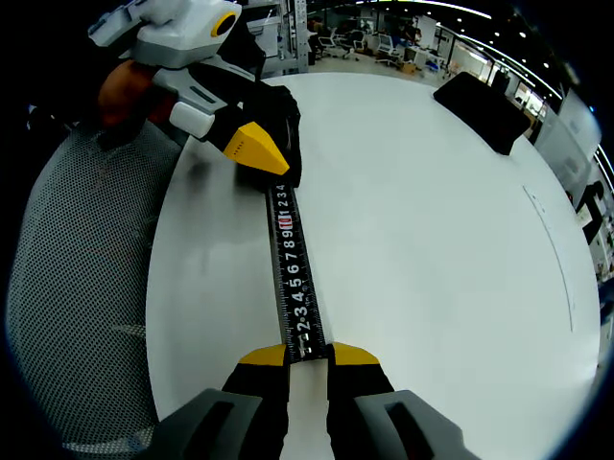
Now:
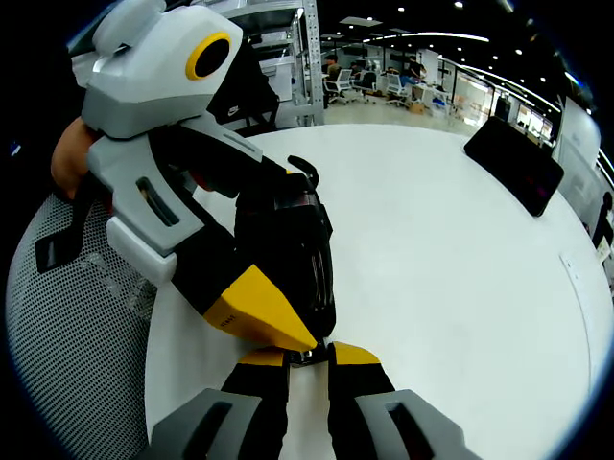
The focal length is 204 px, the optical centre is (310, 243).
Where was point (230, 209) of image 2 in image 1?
hidden
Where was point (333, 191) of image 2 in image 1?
[310, 111]
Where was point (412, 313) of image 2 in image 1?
[366, 176]
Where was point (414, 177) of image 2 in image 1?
[377, 105]
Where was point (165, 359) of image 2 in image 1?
[175, 228]
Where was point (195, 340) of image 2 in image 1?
[203, 206]
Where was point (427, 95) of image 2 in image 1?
[420, 57]
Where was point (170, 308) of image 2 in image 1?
[182, 192]
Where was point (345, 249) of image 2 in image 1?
[317, 141]
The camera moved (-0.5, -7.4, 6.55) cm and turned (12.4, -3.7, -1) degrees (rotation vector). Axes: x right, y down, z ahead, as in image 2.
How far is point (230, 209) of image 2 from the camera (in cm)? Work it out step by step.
In image 1: hidden, so can't triangulate
Depth ≈ 24.5 cm
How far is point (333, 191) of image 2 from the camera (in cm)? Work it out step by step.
In image 1: (310, 111)
Lens distortion: too large to triangulate
Depth ≈ 21.8 cm
